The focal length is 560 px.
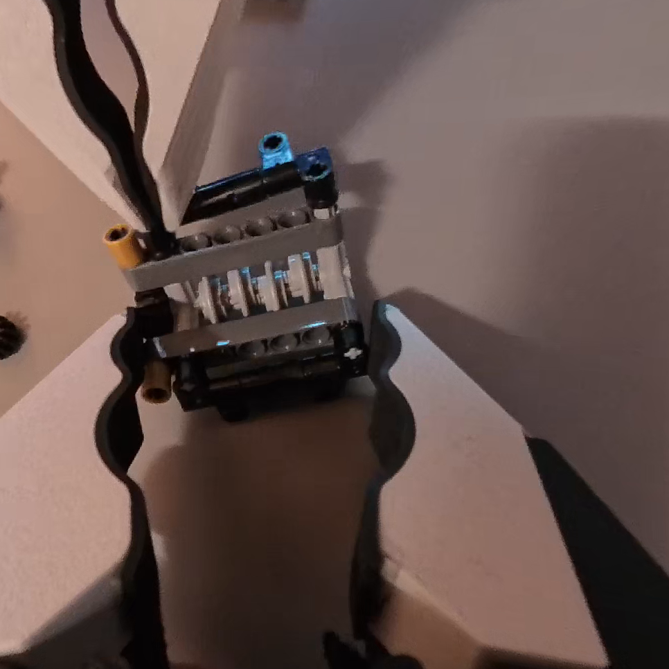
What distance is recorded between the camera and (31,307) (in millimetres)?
160

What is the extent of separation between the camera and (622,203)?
166mm

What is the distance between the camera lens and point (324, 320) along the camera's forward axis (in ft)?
0.44

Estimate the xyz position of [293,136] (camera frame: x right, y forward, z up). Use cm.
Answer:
(-1.4, 17.6, 6.0)

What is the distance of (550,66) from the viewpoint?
0.18 metres

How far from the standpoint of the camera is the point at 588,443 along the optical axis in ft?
0.48

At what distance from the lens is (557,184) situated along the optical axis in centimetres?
16.8

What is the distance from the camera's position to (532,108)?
0.577 ft

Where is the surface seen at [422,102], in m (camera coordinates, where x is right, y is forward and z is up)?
(0.024, 0.178, 0.069)

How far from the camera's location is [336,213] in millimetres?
135

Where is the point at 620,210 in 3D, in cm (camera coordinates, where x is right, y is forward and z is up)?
(7.4, 16.5, 3.2)

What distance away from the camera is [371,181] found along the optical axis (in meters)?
0.17
